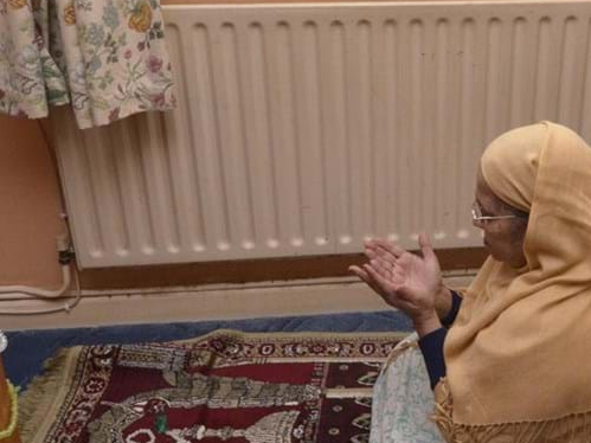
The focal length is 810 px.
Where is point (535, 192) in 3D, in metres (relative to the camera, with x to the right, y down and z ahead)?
(0.34, -0.04, 1.16)

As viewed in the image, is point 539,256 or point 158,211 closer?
point 539,256

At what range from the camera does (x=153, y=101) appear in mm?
1690

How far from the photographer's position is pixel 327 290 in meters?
2.08

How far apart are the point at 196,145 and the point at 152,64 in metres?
0.23

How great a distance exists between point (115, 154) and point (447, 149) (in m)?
0.75

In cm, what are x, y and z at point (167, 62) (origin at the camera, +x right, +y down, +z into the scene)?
(-26, -33, 168)

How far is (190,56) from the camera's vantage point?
5.72 ft

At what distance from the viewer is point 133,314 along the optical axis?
207 cm

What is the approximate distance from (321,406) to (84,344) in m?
0.65

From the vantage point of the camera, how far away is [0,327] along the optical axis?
208 cm

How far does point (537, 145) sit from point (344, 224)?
2.66 feet

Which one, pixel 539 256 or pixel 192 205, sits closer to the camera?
pixel 539 256

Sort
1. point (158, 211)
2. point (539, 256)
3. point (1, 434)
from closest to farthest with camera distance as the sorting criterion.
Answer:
point (1, 434) → point (539, 256) → point (158, 211)

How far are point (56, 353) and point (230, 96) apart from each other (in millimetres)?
735

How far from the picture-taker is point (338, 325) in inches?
80.4

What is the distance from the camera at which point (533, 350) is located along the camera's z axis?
1.18 metres

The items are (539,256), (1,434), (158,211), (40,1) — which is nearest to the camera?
(1,434)

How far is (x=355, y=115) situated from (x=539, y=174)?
73cm

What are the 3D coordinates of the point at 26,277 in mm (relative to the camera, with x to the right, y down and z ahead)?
(-678, 142, 2037)

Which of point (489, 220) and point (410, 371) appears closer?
point (489, 220)

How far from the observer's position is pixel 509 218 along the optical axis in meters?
1.23

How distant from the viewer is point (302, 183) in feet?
6.20
